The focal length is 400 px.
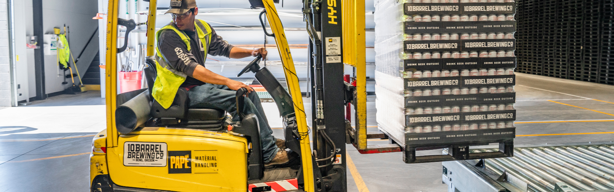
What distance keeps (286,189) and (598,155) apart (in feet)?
11.1

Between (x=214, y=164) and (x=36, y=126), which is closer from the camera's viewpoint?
(x=214, y=164)

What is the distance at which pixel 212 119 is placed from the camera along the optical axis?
10.8 feet

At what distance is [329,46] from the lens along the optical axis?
3.21 meters

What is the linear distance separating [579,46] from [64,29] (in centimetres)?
1995

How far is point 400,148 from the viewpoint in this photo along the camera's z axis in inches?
132

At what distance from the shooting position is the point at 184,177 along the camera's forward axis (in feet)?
10.1

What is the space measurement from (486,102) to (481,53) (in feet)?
1.28

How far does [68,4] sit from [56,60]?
2250 millimetres

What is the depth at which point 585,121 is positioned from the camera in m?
8.66

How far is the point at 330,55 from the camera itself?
10.6ft

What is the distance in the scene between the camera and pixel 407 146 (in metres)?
3.12

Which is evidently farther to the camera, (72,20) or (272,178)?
(72,20)

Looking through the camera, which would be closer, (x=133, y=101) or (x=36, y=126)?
(x=133, y=101)

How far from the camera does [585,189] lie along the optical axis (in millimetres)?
3262

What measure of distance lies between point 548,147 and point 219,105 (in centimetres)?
376

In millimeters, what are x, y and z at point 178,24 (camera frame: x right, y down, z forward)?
(-1032, -575, 3213)

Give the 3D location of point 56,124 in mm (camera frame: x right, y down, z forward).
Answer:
(-5547, 643, 8867)

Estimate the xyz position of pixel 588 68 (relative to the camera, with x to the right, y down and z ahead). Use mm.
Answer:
(11413, -1112, 16203)

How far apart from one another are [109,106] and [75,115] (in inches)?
329

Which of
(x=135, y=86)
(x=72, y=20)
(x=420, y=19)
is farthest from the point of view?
(x=72, y=20)

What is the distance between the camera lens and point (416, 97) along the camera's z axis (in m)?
3.08

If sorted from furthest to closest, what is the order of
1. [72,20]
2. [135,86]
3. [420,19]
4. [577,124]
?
1. [72,20]
2. [135,86]
3. [577,124]
4. [420,19]
